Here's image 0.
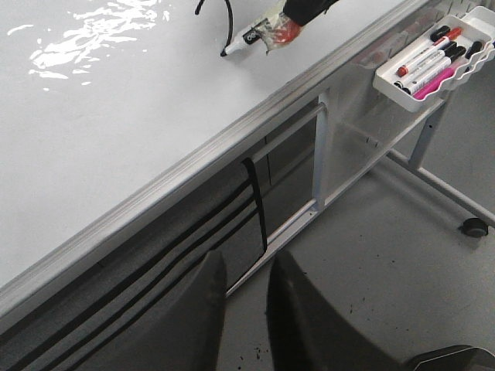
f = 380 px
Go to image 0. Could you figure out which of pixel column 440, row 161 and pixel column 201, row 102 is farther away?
Pixel column 440, row 161
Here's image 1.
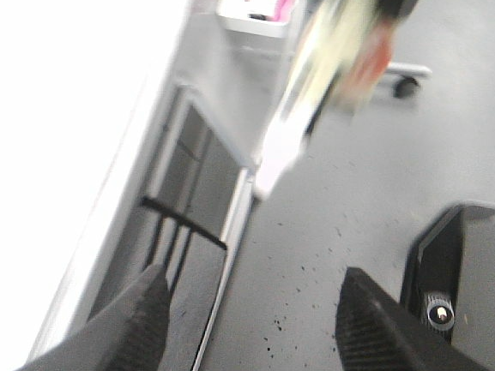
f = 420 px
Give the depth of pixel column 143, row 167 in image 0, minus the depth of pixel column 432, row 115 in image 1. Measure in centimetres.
-80.4cm
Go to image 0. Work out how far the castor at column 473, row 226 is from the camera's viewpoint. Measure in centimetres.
Approximately 113.2cm
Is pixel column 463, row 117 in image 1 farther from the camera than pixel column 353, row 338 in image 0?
Yes
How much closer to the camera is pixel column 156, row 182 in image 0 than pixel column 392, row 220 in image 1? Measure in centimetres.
73.0cm
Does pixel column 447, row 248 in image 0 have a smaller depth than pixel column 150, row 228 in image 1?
No
